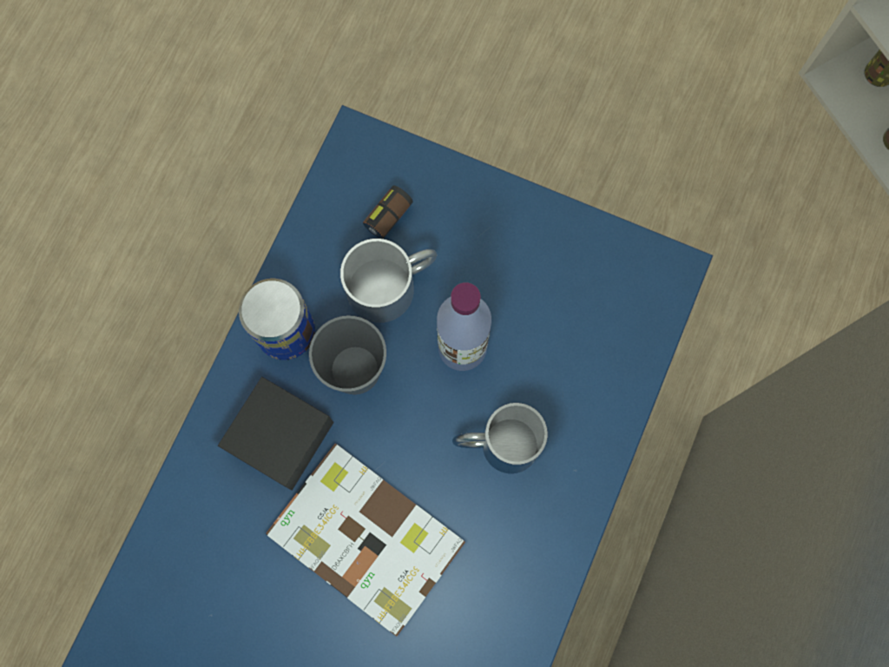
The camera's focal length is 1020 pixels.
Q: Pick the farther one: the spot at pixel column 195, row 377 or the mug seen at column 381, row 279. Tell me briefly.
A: The spot at pixel column 195, row 377.
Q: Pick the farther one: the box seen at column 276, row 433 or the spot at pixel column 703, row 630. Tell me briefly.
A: The spot at pixel column 703, row 630.
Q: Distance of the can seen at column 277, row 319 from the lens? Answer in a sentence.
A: The depth is 3.8 ft.
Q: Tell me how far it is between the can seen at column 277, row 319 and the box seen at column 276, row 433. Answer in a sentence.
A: It comes to 0.4 ft.
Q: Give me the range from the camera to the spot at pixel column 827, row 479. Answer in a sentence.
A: The camera is 3.8 ft from the spot at pixel column 827, row 479.
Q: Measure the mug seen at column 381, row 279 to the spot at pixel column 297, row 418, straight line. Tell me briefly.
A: About 0.7 ft.
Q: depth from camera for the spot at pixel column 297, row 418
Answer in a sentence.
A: The spot at pixel column 297, row 418 sits about 3.9 ft away.
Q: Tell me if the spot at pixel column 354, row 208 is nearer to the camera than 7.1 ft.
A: yes
